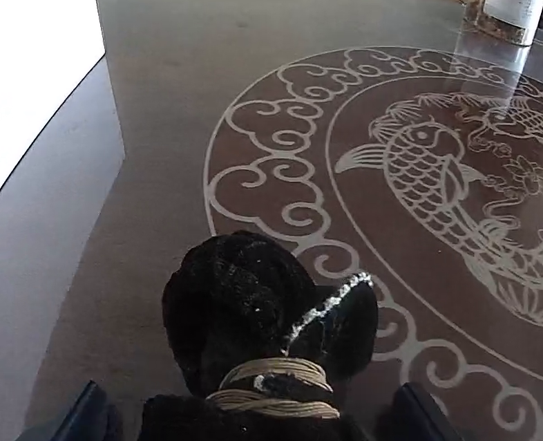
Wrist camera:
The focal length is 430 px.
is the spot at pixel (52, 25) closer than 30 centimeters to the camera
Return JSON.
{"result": true}
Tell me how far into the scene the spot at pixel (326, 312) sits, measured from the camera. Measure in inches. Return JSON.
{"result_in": 3.9}
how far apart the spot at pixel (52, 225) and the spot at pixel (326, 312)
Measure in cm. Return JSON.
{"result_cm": 12.6}
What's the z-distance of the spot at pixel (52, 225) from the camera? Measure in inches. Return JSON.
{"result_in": 6.5}
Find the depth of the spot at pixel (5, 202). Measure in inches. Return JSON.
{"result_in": 6.8}
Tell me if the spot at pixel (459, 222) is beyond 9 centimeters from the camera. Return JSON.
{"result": true}
